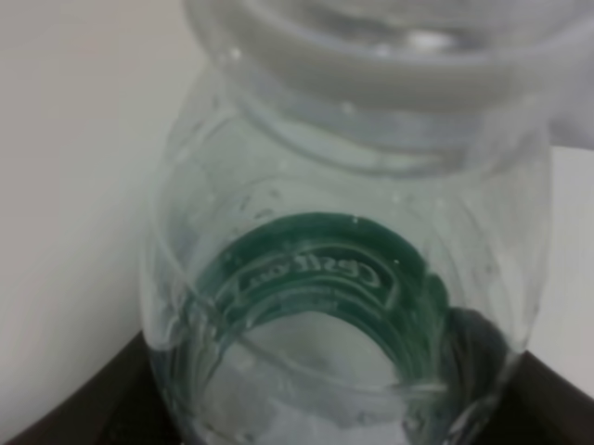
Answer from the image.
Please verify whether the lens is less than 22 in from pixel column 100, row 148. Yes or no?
Yes.

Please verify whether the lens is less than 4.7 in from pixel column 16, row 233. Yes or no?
No.

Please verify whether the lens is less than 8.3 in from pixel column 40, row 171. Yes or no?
No.

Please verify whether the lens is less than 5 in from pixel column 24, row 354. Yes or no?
No.

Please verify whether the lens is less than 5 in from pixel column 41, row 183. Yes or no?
No.

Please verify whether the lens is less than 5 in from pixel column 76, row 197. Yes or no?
No.

